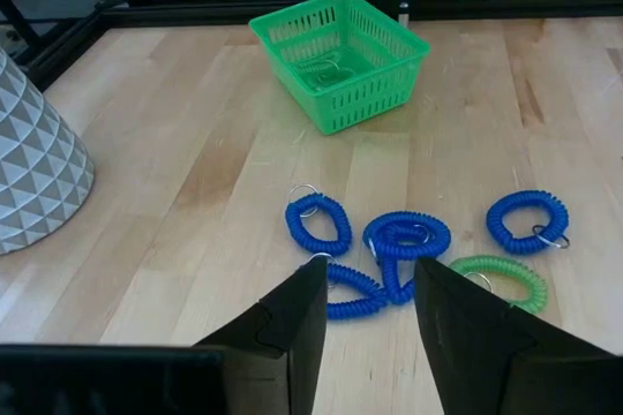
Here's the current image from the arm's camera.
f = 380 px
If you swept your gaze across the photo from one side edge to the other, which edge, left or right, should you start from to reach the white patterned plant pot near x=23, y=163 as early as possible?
left
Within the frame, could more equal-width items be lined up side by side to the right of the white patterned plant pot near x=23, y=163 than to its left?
yes
